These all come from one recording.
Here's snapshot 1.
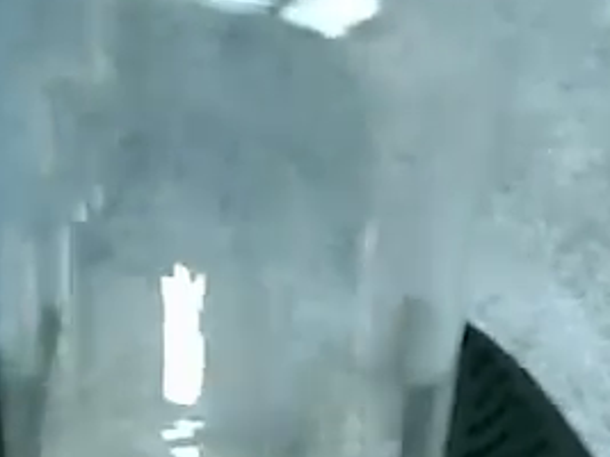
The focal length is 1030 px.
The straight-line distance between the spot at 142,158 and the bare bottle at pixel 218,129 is 0.3 in.
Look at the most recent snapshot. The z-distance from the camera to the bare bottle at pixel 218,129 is 4.0 in.
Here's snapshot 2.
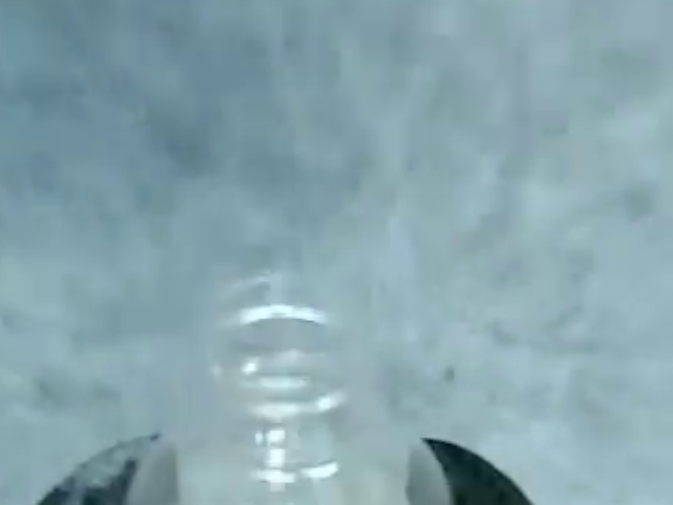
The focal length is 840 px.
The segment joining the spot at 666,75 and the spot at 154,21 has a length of 3.4 in.
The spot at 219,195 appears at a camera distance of 6.0 in.
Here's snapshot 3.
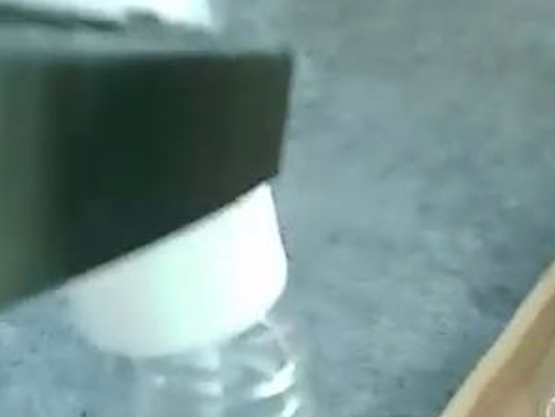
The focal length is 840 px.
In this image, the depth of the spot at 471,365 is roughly 10.8 in.
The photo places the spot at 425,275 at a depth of 12.0 in.
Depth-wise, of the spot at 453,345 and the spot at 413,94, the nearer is the spot at 453,345.
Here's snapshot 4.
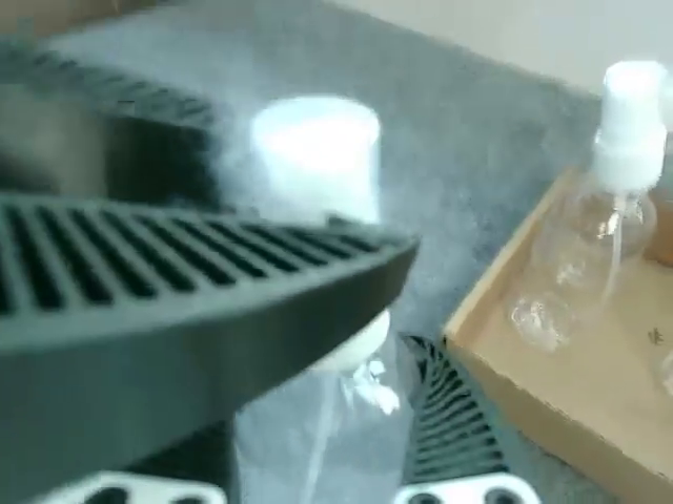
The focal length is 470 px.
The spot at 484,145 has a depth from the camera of 15.3 in.
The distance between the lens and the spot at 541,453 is 8.4 in.
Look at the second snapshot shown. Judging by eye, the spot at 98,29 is 5.6 in from the camera.
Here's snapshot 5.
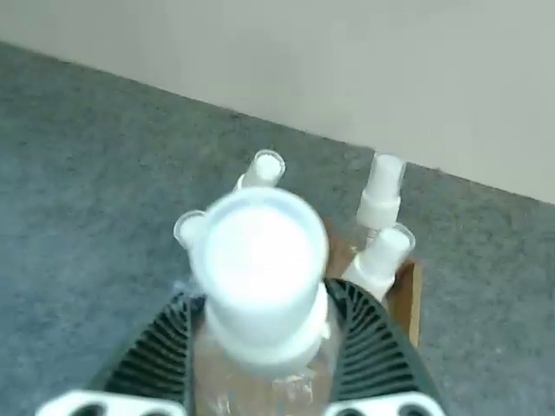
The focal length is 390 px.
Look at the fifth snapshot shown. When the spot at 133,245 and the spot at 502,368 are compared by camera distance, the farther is the spot at 133,245.
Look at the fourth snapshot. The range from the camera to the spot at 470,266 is 11.8 in.
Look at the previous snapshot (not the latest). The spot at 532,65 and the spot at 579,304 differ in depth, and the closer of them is the spot at 579,304.
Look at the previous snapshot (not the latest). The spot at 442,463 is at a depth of 3.1 in.
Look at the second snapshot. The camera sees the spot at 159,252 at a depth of 6.1 in.
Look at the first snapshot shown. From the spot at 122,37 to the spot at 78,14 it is 0.2 in.
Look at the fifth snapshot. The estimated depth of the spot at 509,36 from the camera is 12.0 in.
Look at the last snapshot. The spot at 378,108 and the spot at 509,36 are 4.9 in apart.
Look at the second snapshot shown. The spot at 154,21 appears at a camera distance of 5.6 in.
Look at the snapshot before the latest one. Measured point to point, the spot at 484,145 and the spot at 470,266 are 5.3 in apart.
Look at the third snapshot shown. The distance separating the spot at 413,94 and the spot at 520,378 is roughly 6.6 in.
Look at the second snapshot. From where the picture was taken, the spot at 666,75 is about 5.7 in away.
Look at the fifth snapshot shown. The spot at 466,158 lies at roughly 15.5 in from the camera.
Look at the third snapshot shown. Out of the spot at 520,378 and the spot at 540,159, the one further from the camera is the spot at 540,159.
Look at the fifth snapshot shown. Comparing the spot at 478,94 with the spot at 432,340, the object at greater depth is the spot at 478,94.
